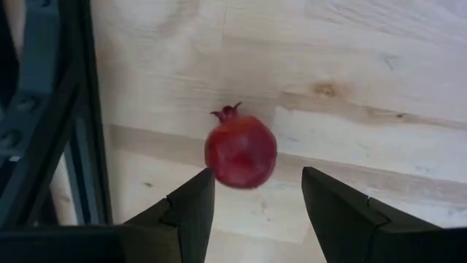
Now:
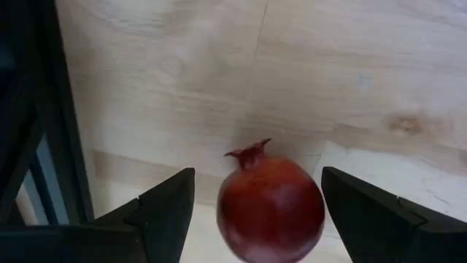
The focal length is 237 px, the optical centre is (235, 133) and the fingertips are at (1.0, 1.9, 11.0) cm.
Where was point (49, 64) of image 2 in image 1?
[88, 58]
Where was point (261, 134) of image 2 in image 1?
[231, 102]
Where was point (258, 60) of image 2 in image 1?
[224, 50]
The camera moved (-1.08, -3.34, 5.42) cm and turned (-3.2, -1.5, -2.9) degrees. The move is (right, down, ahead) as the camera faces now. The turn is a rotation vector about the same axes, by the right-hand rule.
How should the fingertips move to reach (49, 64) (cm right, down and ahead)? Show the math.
Same point in image 1: (88, 58)
Lens distortion: small
With the camera's turn undone = (88, 58) rotated by (3.2, 1.5, 2.9) degrees = (98, 37)
Shift in x = 98 − 49 = 49 px
Pixels from centre = 98 − 235 = -137 px
Depth = (focal length × move right − pixels from centre × move ahead) / shift = (237 × (-1.08) − (-137) × 5.42) / 49 = (-255.96 − (-742.54)) / 49 = 486.58 / 49 = 9.9 cm
Right of the camera = (x − centre x) × depth / focal length = (49 − 235) × 9.9 / 237 = -7.8 cm
Down from the camera = (y − centre y) × depth / focal length = (64 − 133) × 9.9 / 237 = -2.9 cm
Offset = (right, down, depth) − fingertips = (-7.8, -2.9, 9.9) − (1.0, 1.9, 11.0) = (-8.8, -4.8, -1.1) cm
If I closed now, would that point be between the fingertips? no
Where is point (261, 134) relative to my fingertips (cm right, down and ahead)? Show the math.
Same point in image 1: (231, 102)
Lens distortion: small
With the camera's turn undone = (231, 102) rotated by (3.2, 1.5, 2.9) degrees = (239, 88)
Shift in y = 88 − 134 = -46 px
Pixels from centre = 88 − 133 = -45 px
Depth = (focal length × move down − pixels from centre × move ahead) / shift = (237 × (-3.34) − (-45) × 5.42) / (-46) = (-791.58 − (-243.9)) / (-46) = -547.68 / (-46) = 11.9 cm
Right of the camera = (x − centre x) × depth / focal length = (261 − 235) × 11.9 / 237 = 1.3 cm
Down from the camera = (y − centre y) × depth / focal length = (134 − 133) × 11.9 / 237 = 0.1 cm
Offset = (right, down, depth) − fingertips = (1.3, 0.1, 11.9) − (1.0, 1.9, 11.0) = (0.3, -1.8, 0.9) cm
If I closed now, would that point be between the fingertips? no
